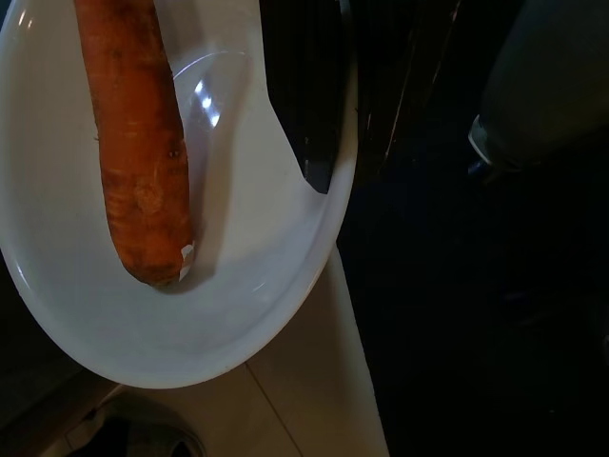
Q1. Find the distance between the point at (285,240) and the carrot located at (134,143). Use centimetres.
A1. 5.7

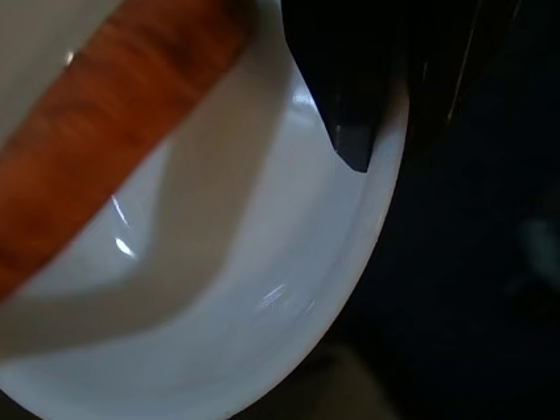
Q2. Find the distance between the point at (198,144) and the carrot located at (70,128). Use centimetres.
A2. 3.3

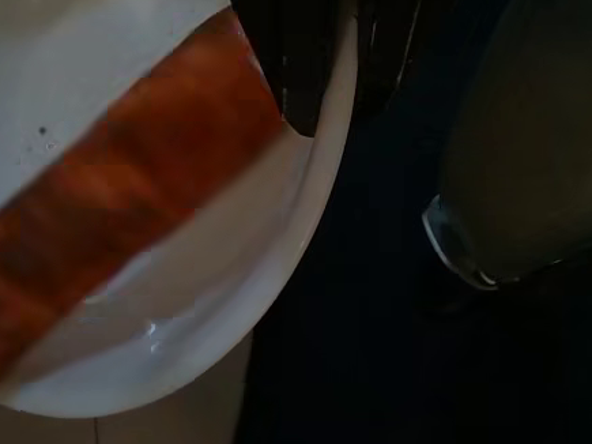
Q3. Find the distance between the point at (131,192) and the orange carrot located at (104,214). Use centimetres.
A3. 0.8

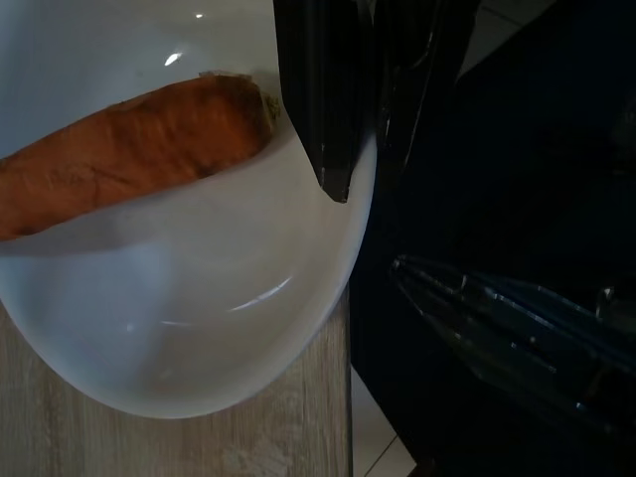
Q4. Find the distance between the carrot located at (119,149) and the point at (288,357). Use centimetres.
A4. 8.1

